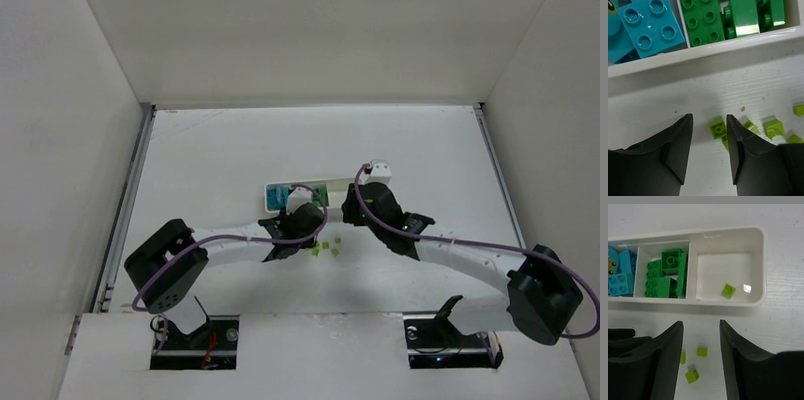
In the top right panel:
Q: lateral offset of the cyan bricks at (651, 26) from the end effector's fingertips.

1.4 inches to the left

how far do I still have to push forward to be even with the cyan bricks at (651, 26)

0.6 inches

